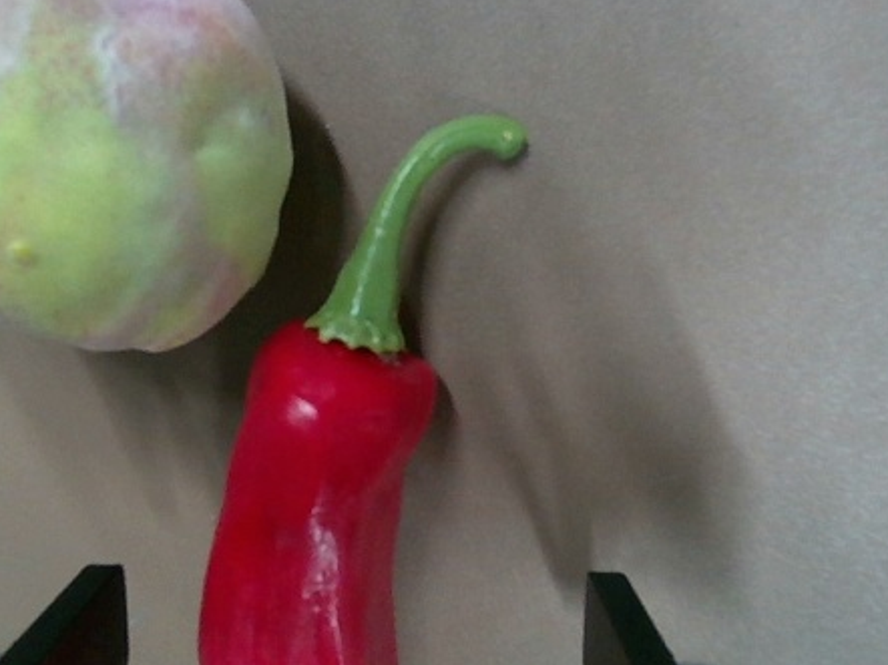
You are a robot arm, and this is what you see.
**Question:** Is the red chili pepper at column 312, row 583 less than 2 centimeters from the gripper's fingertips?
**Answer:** No

